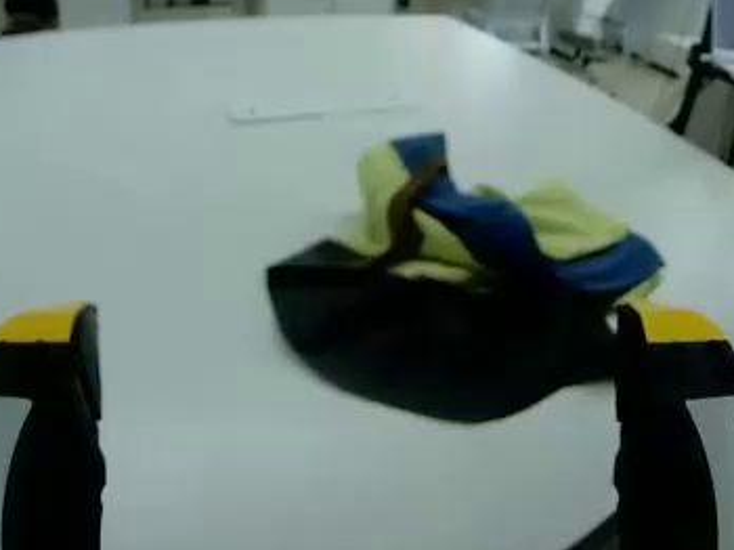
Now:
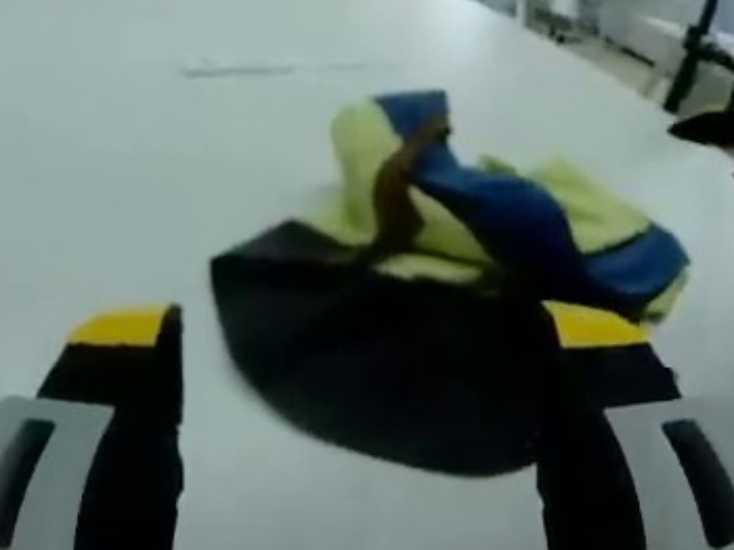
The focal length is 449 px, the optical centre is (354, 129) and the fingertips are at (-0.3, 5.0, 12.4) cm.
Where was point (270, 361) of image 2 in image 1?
[314, 341]
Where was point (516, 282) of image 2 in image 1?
[500, 281]
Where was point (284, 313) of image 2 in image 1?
[322, 305]
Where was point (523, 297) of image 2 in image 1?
[510, 293]
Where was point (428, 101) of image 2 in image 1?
[432, 142]
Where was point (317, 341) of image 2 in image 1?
[347, 323]
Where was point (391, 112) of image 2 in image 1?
[402, 152]
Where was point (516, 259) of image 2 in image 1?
[499, 264]
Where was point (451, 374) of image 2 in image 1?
[446, 347]
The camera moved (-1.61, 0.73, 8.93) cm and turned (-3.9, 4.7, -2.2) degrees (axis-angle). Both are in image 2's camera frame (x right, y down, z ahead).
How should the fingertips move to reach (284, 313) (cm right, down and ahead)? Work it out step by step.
Same point in image 1: (322, 305)
Lens distortion: small
Without the rotation = (322, 305) rotated by (3.9, -4.7, 2.2) degrees = (280, 270)
Parallax in y = 270 - 313 = -43 px
Pixels from centre = 270 - 129 = 141 px
Depth = (focal length × move down - pixels from centre × move ahead) / parallax = (449 × 0.73 - 141 × 8.93) / (-43) = (327.77 - 1259.13) / (-43) = -931.36 / (-43) = 21.7 cm
Right of the camera ≈ -3.7 cm
Down from the camera ≈ 9.6 cm
Offset = (right, down, depth) - fingertips = (-3.7, 9.6, 21.7) - (-0.3, 5.0, 12.4) = (-3.4, 4.6, 9.3) cm
Between the fingers? no
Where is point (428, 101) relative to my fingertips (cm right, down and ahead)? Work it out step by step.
Same point in image 1: (432, 142)
Lens distortion: small
Without the rotation = (432, 142) rotated by (3.9, -4.7, 2.2) degrees = (395, 114)
Parallax in x = 395 - 428 = -33 px
Pixels from centre = 395 - 354 = 41 px
Depth = (focal length × move right - pixels from centre × move ahead) / parallax = (449 × (-1.61) - 41 × 8.93) / (-33) = (-722.89 - 366.13) / (-33) = -1089.02 / (-33) = 33.0 cm
Right of the camera = (x - centre x) × depth / focal length = (428 - 354) × 33.0 / 449 = 5.4 cm
Down from the camera = (y - centre y) × depth / focal length = (101 - 129) × 33.0 / 449 = -2.1 cm
Offset = (right, down, depth) - fingertips = (5.4, -2.1, 33.0) - (-0.3, 5.0, 12.4) = (5.7, -7.1, 20.6) cm
Between the fingers? no
